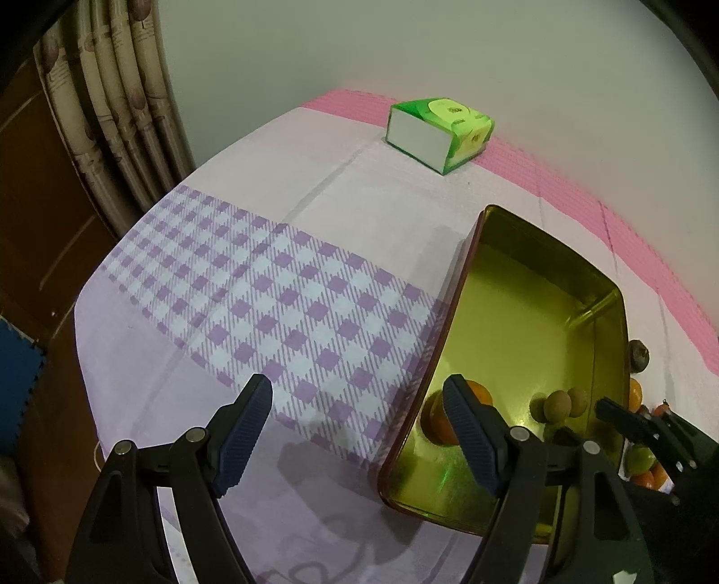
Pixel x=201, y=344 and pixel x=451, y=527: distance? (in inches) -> Best guess: 7.8 inches.
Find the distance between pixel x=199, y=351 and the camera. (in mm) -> About 178 millimeters.
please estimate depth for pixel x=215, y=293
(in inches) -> 7.9 inches.
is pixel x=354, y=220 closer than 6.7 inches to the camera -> No.
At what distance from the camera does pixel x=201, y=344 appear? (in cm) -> 18.0 centimeters.
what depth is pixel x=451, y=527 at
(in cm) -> I'd estimate 9.7 centimeters.
